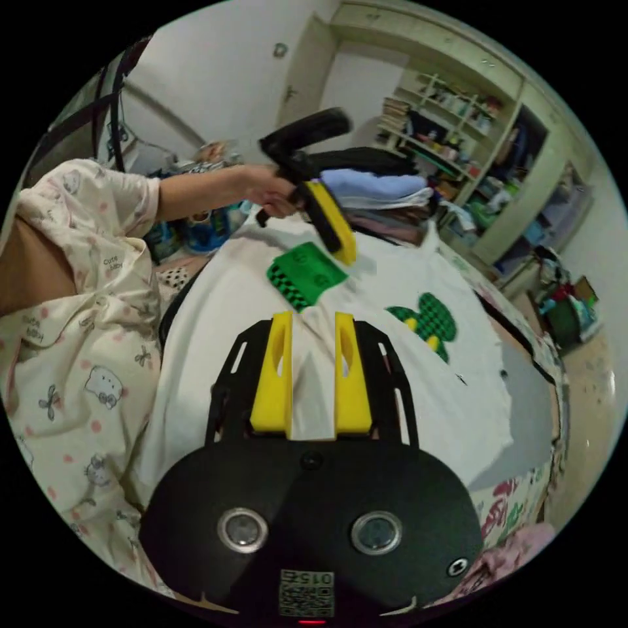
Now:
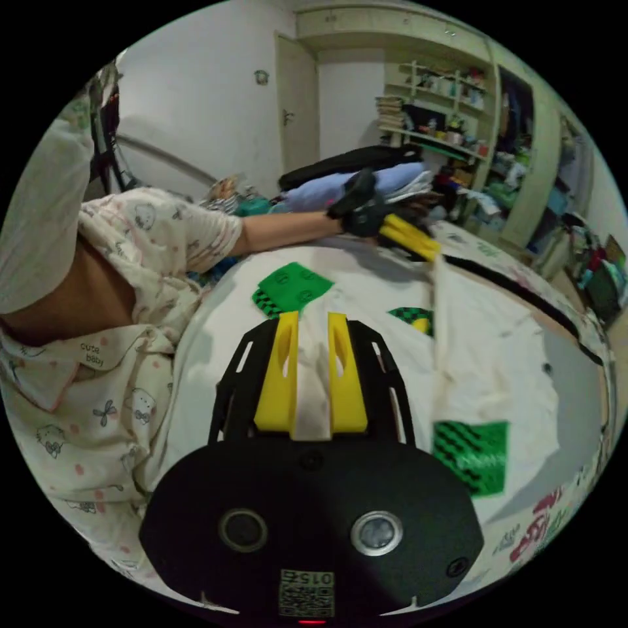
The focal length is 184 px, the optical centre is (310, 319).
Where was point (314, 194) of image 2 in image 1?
[331, 184]
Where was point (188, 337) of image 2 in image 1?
[190, 316]
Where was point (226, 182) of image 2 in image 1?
[216, 146]
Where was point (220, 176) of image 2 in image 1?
[210, 139]
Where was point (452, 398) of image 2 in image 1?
[435, 388]
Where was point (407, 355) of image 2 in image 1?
[405, 350]
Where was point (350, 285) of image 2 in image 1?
[357, 281]
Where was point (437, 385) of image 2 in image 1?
[425, 377]
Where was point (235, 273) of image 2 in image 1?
[240, 248]
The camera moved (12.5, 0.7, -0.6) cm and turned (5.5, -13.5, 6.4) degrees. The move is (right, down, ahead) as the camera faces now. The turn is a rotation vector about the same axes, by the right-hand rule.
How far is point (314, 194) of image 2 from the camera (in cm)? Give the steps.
In image 1: (331, 184)
Lens distortion: too large to triangulate
Estimated depth ≈ 52.5 cm
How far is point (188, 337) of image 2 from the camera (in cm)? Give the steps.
In image 1: (190, 316)
Lens distortion: too large to triangulate
Estimated depth ≈ 36.8 cm
